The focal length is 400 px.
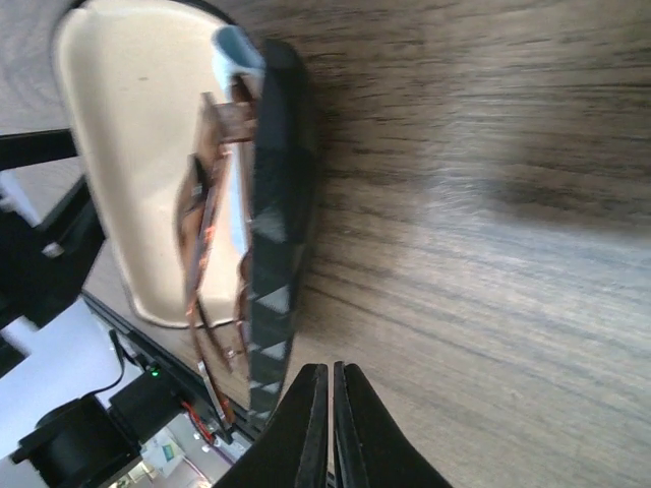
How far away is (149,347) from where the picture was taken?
1.539ft

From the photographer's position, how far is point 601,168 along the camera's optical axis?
82 millimetres

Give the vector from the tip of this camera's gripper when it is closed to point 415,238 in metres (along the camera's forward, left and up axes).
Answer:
(0.029, -0.027, 0.036)

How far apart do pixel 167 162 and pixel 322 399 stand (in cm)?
11.6

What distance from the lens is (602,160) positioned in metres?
0.081

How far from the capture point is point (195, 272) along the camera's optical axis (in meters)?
0.119

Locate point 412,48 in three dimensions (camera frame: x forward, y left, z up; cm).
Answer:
(9.5, -2.2, 4.7)

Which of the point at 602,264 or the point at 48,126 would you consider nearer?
the point at 602,264

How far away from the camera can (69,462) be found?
355 millimetres

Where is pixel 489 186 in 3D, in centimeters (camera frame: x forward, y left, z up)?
(10.0, -4.2, 1.5)

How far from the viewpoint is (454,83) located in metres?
0.093

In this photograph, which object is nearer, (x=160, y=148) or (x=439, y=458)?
(x=160, y=148)

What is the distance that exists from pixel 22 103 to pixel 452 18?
37.5 centimetres

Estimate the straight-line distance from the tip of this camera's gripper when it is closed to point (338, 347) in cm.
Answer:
9.5

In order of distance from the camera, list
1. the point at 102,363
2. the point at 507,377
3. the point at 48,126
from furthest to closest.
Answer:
the point at 102,363 → the point at 48,126 → the point at 507,377

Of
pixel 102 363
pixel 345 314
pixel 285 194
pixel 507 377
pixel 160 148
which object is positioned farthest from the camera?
pixel 102 363

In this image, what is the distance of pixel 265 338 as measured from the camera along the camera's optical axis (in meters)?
0.115

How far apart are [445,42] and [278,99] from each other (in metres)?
0.042

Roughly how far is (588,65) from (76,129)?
0.140 m

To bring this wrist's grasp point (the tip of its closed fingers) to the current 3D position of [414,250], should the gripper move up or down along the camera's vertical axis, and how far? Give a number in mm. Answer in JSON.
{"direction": "up", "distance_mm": 32}

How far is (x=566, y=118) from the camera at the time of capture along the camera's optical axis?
0.082 m

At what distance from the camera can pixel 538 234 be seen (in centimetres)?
9.8

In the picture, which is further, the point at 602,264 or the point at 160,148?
the point at 160,148

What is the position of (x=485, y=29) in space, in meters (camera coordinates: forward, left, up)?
(0.083, -0.034, 0.045)

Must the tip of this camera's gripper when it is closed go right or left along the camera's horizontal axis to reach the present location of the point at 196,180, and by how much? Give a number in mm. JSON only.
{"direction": "left", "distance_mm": 33}

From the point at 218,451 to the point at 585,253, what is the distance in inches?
19.99
